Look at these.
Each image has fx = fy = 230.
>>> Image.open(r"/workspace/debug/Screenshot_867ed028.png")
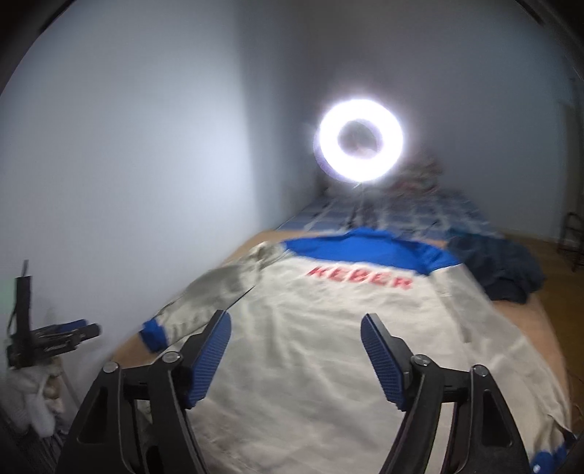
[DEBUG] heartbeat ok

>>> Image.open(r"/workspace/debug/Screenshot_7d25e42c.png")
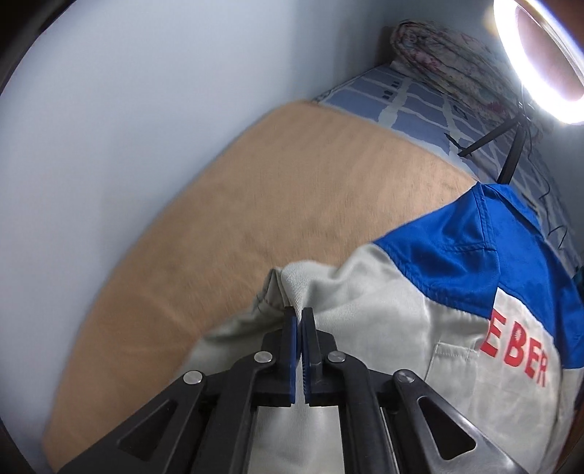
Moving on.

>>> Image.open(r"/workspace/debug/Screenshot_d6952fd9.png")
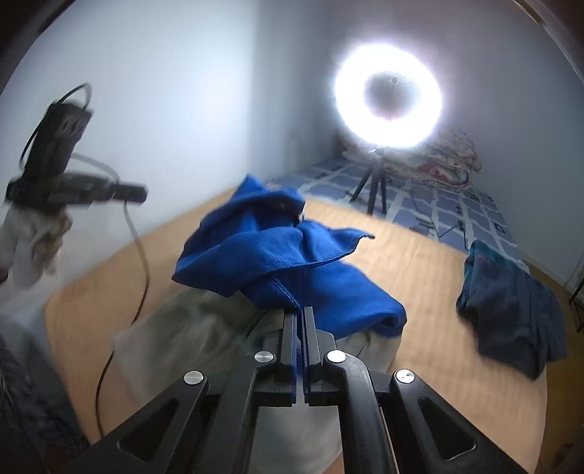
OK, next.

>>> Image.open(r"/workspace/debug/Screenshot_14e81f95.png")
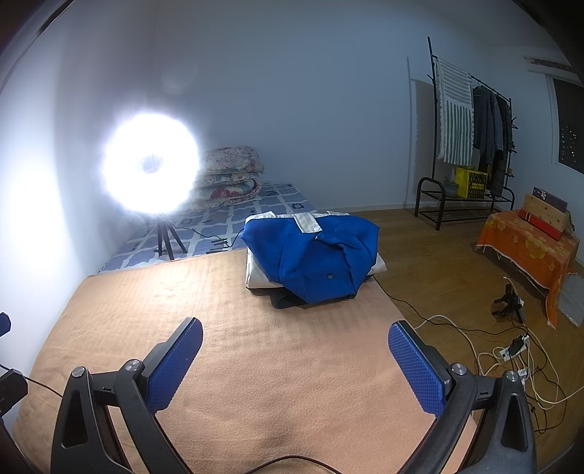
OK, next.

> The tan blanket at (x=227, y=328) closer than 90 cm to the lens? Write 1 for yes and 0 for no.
1
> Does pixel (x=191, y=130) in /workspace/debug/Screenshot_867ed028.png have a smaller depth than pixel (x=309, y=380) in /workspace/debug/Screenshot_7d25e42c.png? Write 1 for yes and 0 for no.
0
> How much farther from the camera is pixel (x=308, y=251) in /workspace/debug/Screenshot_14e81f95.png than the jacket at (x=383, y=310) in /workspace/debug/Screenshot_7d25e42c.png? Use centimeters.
33.2
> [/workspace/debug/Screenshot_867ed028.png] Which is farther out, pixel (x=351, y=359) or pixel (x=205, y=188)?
pixel (x=205, y=188)
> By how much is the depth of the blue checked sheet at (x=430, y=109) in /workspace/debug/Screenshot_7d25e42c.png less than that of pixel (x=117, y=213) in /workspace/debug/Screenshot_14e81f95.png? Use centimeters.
46.6
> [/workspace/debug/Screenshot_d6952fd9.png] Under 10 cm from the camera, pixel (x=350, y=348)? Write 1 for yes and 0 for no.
0
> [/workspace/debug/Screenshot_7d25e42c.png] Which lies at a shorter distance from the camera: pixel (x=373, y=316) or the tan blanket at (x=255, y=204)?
pixel (x=373, y=316)
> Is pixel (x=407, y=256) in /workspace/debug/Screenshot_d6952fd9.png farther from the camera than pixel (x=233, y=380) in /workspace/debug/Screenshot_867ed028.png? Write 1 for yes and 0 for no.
1
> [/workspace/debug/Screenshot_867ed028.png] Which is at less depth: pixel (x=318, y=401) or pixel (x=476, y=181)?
pixel (x=318, y=401)
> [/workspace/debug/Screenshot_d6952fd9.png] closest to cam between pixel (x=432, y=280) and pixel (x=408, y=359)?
pixel (x=408, y=359)
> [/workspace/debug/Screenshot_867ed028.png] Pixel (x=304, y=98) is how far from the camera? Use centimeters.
115.9
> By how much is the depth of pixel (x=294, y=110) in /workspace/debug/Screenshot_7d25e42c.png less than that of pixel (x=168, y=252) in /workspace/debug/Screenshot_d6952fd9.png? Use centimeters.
11.0
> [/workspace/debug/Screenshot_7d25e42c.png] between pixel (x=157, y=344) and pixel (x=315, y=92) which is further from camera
pixel (x=315, y=92)
